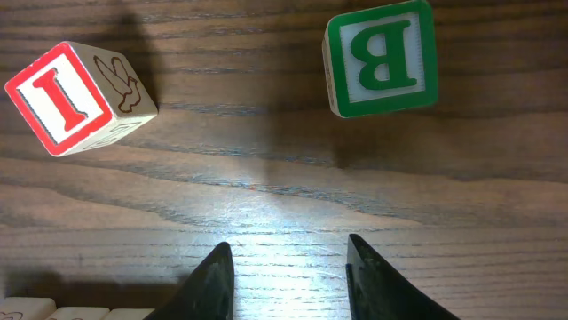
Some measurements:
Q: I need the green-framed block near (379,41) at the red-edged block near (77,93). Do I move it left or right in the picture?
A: left
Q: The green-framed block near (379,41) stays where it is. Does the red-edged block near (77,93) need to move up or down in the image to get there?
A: up
